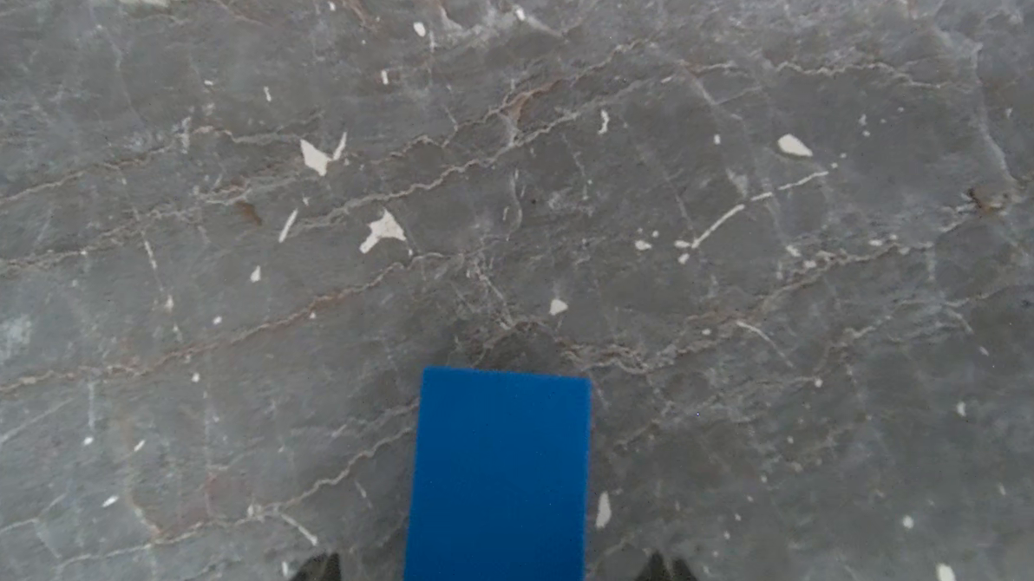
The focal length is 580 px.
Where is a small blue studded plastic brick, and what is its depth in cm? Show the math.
Pixel: (496, 522)
Edge pixels: (412, 498), (587, 511)
Size in the image = sqrt((587 - 412)^2 + (511 - 498)^2) = 175 px
True size ≈ 3.1 cm
Depth = focal length * true size / size in the image = 580 * 3.1 / 175 = 10.3 cm
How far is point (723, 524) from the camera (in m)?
0.14
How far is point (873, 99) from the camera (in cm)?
16.3
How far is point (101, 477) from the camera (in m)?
0.13
